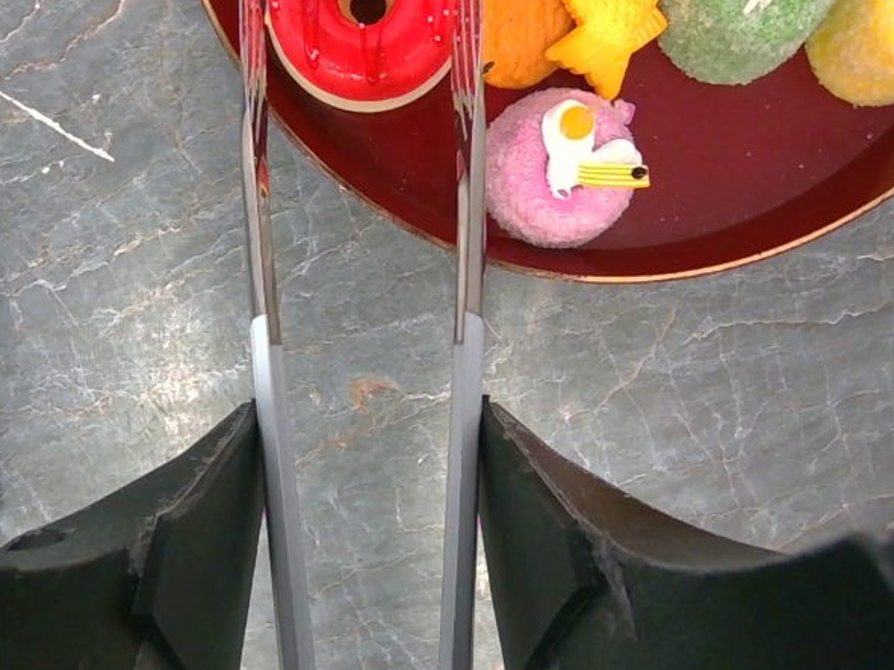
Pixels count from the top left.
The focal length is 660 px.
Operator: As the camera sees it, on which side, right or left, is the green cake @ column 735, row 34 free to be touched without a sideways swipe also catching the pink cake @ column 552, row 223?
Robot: right
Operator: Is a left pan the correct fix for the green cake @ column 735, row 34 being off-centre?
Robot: no
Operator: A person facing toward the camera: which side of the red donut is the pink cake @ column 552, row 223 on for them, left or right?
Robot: left
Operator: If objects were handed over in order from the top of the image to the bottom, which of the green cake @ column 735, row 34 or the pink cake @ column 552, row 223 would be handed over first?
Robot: the green cake
